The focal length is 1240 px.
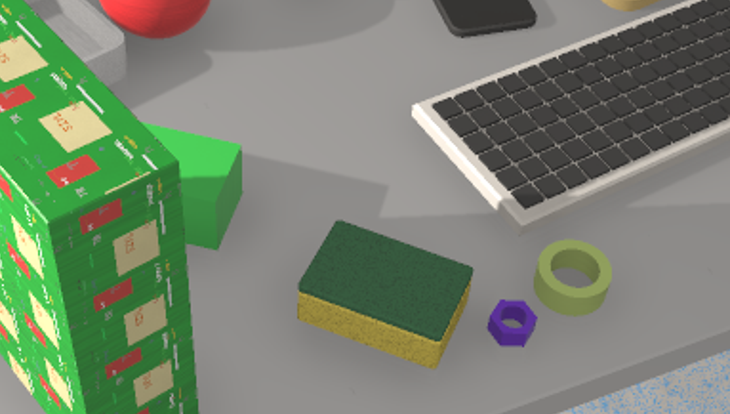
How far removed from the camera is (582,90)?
892mm

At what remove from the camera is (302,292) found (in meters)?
0.738

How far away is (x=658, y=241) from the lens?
820 millimetres

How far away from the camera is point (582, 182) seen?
831mm

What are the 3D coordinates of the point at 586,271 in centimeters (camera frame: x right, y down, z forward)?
(14.4, 4.2, 79.5)

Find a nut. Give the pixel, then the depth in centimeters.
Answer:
(515,313), 76.4 centimeters

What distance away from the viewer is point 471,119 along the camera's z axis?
0.869 m

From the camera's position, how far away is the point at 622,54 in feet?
3.028

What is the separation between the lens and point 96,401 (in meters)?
0.625

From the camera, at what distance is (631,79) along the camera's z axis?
0.905m

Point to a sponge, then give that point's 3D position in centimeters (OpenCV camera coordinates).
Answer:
[384,294], at (1.1, 5.2, 73.2)

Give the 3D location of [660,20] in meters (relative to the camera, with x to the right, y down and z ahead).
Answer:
(0.230, -0.145, 0.954)
